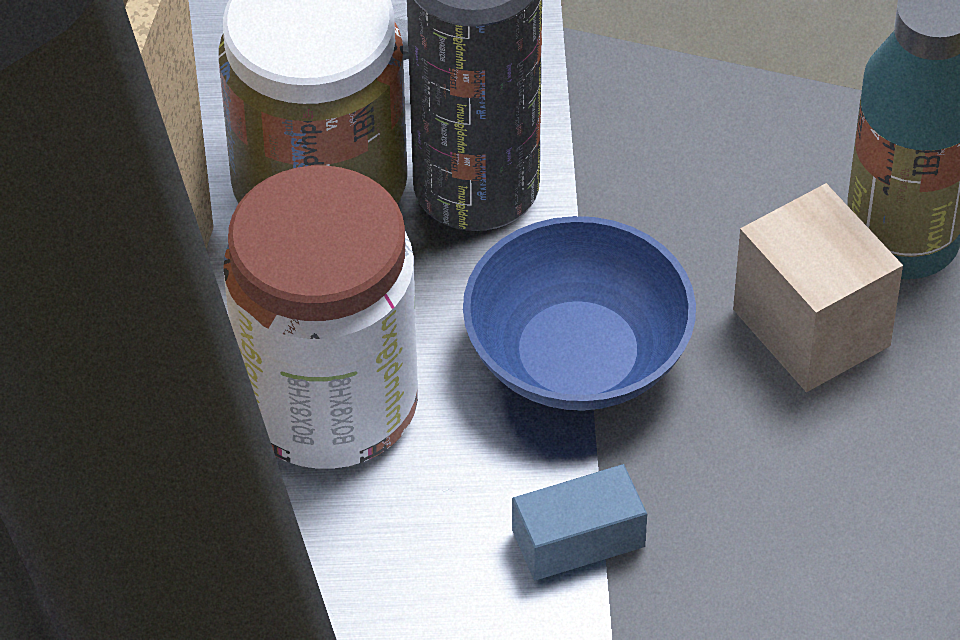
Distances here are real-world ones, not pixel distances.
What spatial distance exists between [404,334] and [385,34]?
12.7 cm

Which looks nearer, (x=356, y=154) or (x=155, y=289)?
(x=155, y=289)

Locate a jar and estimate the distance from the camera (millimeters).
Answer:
(324,313), 1231 millimeters

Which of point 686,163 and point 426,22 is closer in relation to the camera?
point 426,22

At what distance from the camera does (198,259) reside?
731 millimetres

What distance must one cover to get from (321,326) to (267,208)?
51 mm

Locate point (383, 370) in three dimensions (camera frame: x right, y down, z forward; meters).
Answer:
(-0.037, 0.019, 1.269)

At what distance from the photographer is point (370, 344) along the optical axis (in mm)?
1251

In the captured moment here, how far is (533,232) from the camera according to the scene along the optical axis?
1.345 meters

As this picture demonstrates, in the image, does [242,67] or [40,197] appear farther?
[242,67]

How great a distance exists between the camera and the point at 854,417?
132.7 cm

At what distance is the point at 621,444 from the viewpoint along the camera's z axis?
4.328 ft

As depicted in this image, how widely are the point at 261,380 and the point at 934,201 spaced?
0.918 ft

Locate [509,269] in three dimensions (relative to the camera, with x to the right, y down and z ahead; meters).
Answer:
(0.012, -0.020, 1.347)

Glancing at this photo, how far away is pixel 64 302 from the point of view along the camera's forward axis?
68.8 cm

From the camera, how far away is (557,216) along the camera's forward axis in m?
1.389

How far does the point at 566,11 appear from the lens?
6.499 ft

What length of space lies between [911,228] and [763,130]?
10.2cm
